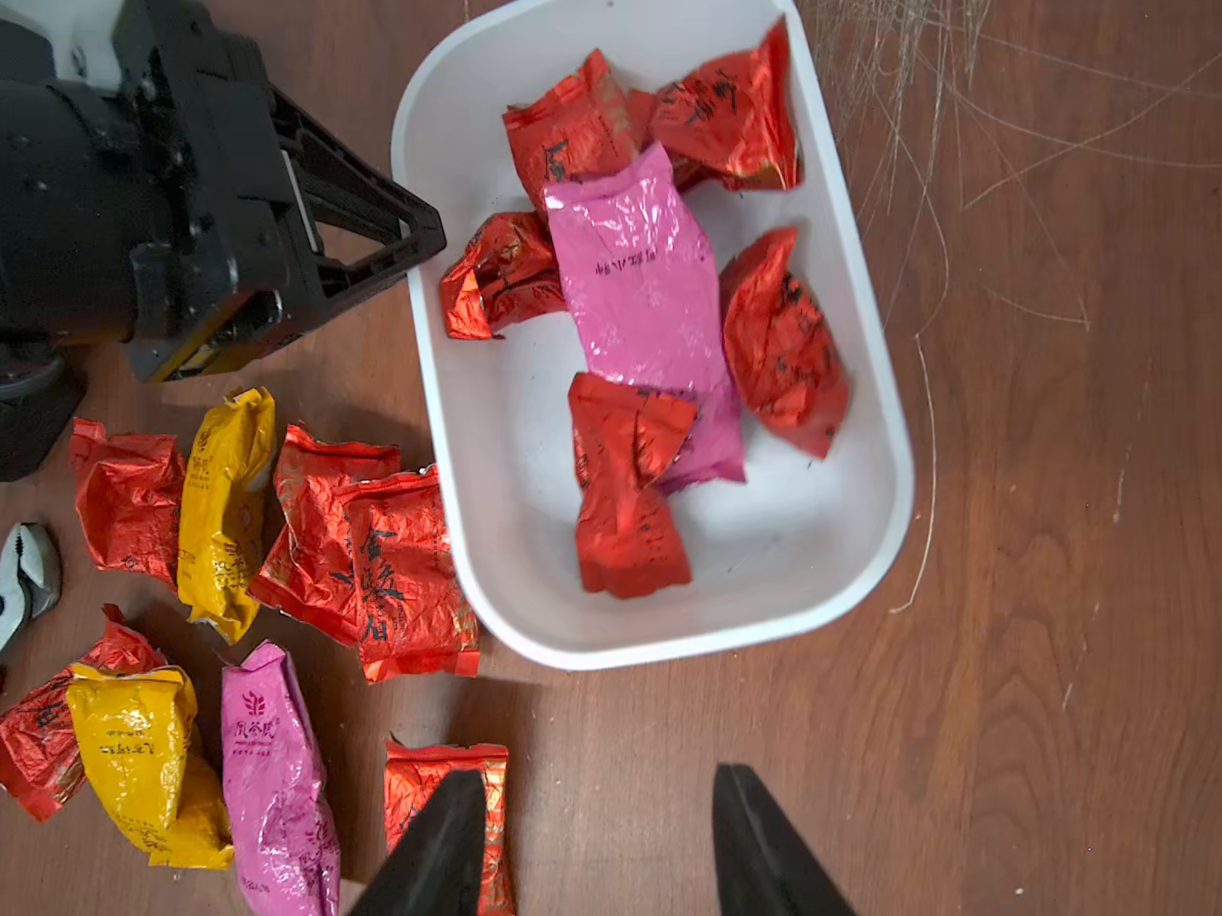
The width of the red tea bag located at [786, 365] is 4 centimeters.
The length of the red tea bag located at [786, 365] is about 9 centimeters.
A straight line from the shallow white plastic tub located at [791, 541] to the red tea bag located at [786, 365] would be 7 centimeters long.
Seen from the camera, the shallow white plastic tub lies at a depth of 24 centimeters.
